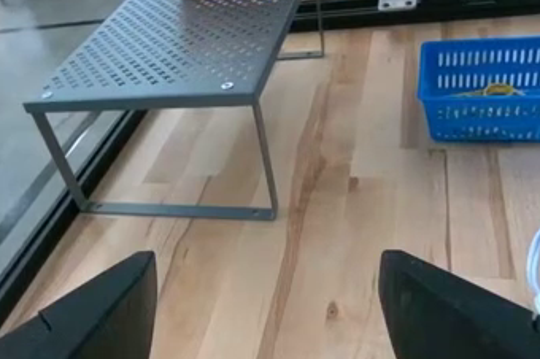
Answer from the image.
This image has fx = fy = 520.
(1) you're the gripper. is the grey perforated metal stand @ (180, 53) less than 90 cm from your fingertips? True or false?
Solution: true
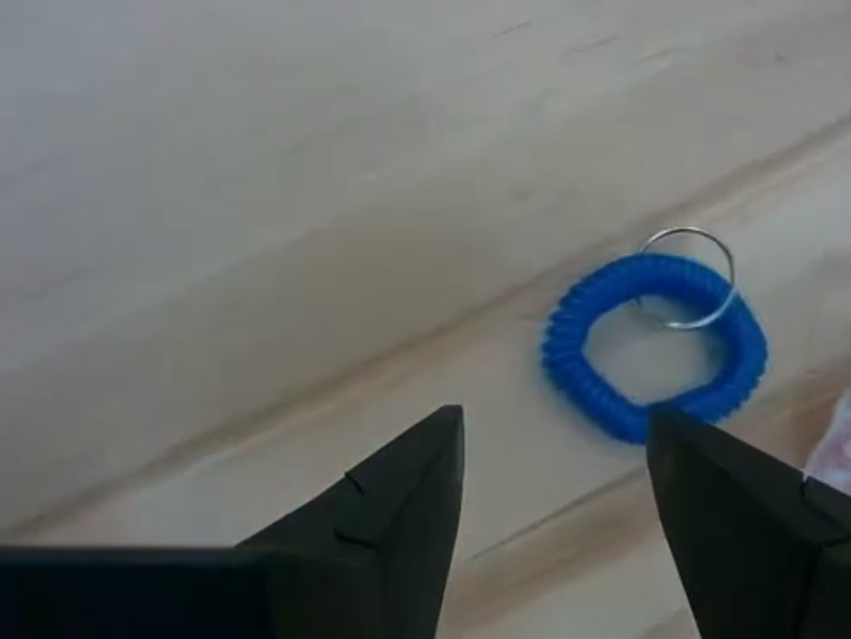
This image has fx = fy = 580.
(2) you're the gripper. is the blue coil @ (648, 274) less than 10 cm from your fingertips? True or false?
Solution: true
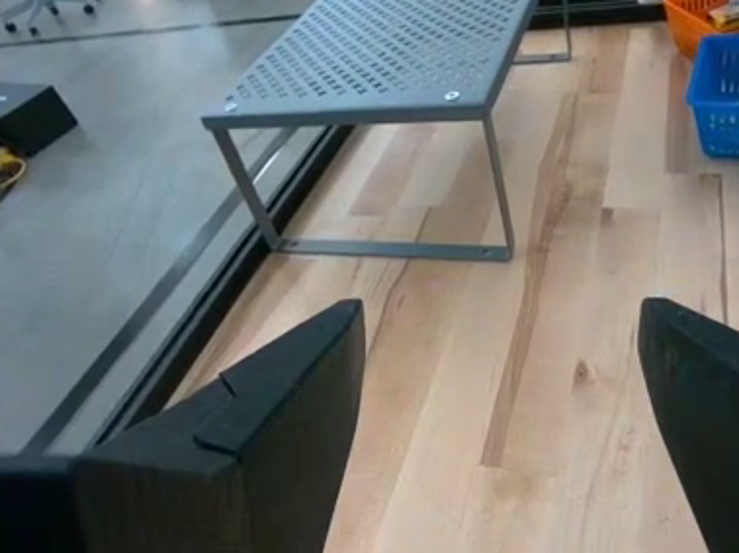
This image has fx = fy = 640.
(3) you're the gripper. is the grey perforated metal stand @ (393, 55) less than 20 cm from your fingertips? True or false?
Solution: false
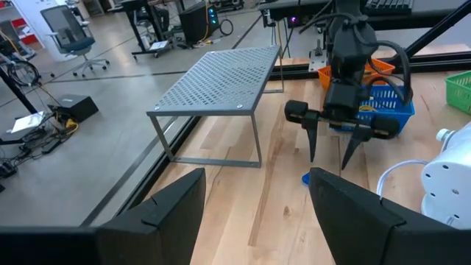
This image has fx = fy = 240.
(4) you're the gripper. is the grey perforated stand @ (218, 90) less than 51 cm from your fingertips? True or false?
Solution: true
